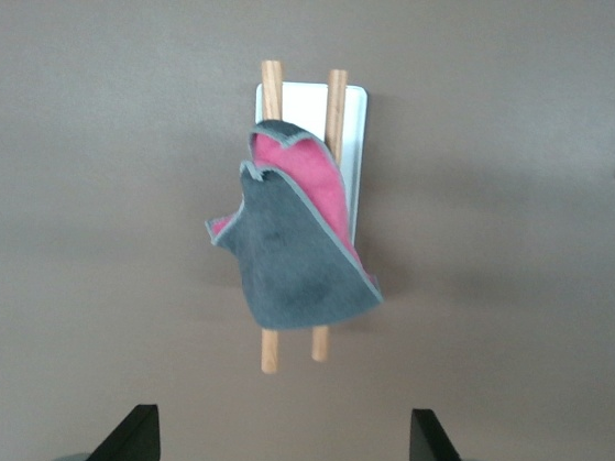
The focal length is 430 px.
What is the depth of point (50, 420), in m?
0.548
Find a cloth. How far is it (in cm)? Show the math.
Pixel: (305, 277)
Opposite edges: (251, 133), (315, 324)
Span in the image = √((315 − 251)² + (324 − 133)²) = 201 px
Physical span ≈ 15.8 cm
Distance = focal length × physical span ÷ span in the image = 430 × 15.8 ÷ 201 = 33.8 cm
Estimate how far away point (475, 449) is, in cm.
52.1
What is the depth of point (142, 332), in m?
0.503
